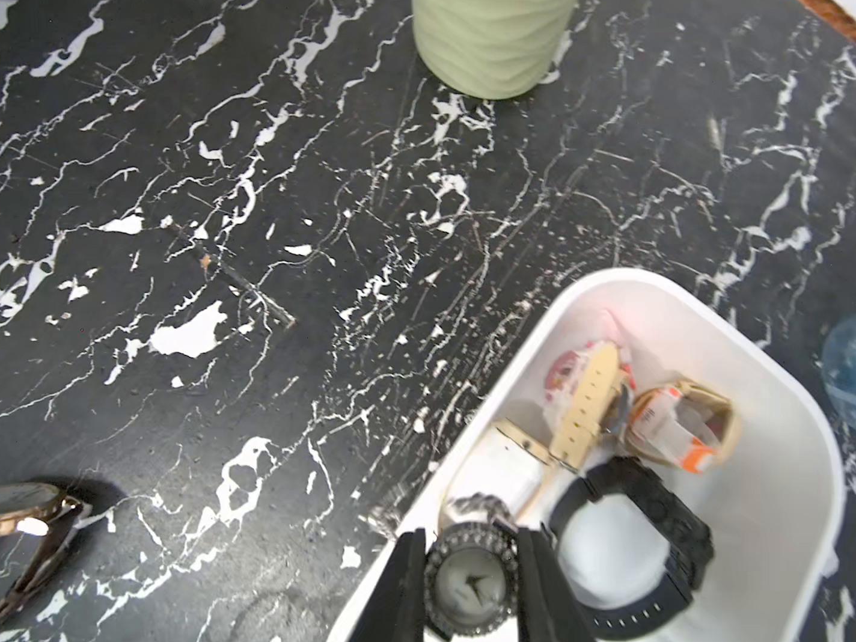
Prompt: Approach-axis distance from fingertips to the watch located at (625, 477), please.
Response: 3.8 inches

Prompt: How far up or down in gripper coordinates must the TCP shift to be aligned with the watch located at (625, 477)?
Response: down 3.1 inches

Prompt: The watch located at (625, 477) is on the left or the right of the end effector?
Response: right

